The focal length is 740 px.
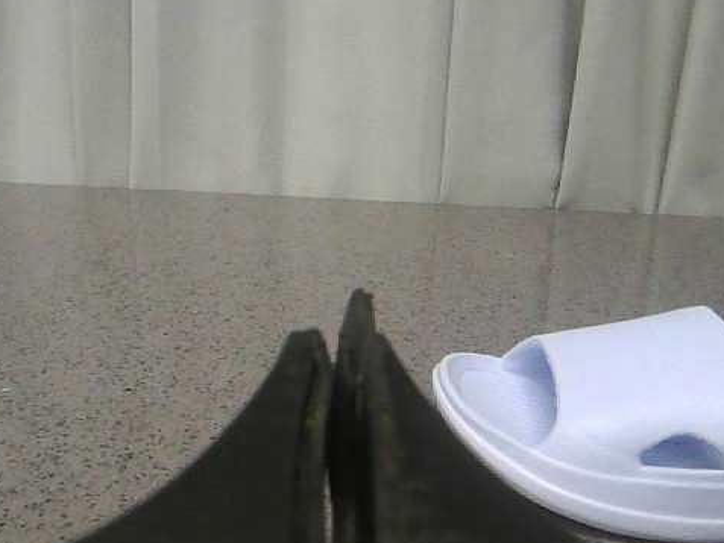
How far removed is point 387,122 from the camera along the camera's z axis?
730mm

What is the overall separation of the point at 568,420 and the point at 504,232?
0.386 meters

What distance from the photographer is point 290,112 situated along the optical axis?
730 mm

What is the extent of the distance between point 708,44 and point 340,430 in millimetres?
716

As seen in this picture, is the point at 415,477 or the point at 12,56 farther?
the point at 12,56

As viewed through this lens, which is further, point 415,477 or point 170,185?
point 170,185

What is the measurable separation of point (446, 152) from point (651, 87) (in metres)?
0.204

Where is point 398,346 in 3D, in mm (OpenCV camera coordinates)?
(21, 43, 429)

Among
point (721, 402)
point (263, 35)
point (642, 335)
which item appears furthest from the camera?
point (263, 35)

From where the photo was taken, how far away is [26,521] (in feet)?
0.896

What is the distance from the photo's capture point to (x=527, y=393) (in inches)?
13.89

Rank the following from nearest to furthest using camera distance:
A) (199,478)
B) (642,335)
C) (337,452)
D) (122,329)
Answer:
(199,478) → (337,452) → (642,335) → (122,329)

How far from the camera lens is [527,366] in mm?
360

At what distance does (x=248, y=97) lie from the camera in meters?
0.726

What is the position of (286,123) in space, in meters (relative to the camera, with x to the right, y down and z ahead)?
(-0.076, -0.148, 0.734)

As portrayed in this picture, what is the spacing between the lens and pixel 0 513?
0.276 m

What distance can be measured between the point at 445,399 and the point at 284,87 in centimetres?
47.4

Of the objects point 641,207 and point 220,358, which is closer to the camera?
point 220,358

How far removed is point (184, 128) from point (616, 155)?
43.0 centimetres

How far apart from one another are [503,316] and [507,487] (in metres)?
0.409

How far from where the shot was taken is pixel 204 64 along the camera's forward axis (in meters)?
0.714

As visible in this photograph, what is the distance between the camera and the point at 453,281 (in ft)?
1.770

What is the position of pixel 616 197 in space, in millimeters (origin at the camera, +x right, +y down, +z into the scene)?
(255, -74, 752)
